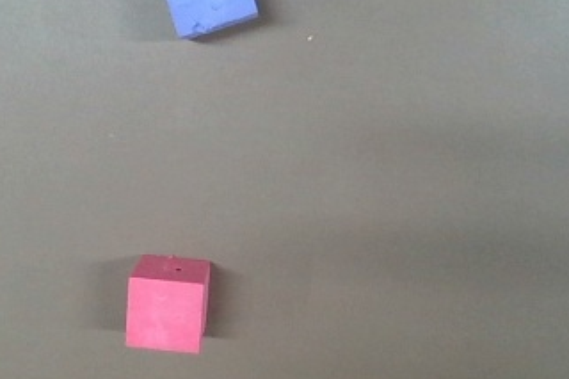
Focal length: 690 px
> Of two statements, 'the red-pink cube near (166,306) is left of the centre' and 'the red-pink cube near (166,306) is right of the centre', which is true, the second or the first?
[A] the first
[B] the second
A
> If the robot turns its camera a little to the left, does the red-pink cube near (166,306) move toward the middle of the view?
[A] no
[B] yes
B
